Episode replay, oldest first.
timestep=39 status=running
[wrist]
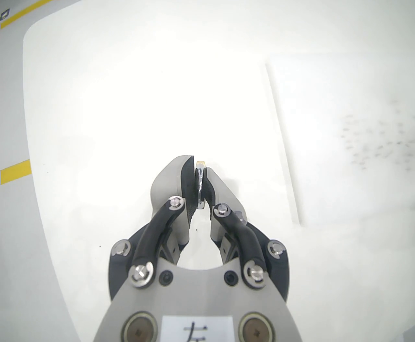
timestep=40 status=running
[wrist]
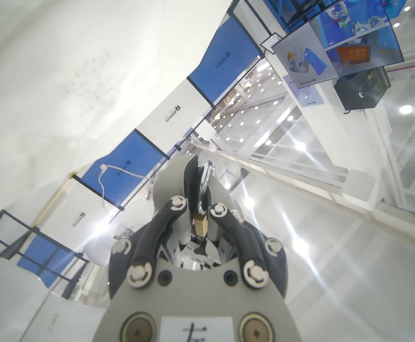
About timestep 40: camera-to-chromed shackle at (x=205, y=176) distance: 12.0 centimeters
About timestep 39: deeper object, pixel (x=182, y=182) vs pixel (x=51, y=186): Pixel (x=51, y=186)
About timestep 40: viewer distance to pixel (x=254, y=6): 237.5 centimeters
